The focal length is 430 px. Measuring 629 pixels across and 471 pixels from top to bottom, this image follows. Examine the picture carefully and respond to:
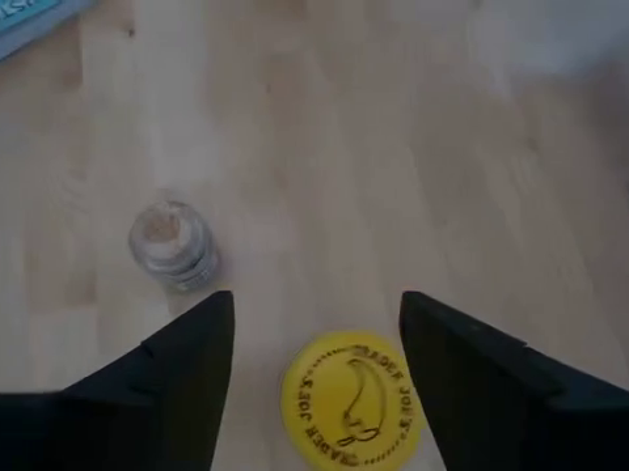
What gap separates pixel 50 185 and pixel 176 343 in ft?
0.814

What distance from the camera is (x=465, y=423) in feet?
0.257

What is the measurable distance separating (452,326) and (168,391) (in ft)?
0.180

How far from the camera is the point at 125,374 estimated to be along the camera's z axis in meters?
0.061

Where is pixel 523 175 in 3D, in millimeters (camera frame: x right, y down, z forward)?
(137, -39, 293)

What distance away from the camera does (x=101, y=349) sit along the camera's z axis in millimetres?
236

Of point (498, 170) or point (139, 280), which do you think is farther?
point (498, 170)

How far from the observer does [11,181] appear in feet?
0.862

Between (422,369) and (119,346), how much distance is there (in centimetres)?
20.1

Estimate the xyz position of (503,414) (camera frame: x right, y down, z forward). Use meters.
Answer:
(0.029, 0.028, 0.068)

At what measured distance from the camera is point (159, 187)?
0.270 metres

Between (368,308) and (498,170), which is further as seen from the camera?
(498,170)

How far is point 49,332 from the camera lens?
236mm

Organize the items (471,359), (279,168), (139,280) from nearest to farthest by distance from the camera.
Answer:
(471,359) < (139,280) < (279,168)

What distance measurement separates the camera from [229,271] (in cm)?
25.7

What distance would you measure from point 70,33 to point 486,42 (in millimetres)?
310

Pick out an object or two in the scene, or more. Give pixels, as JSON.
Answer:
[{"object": "yellow-lid jar", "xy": [354, 399]}]

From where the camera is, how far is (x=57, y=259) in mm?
250
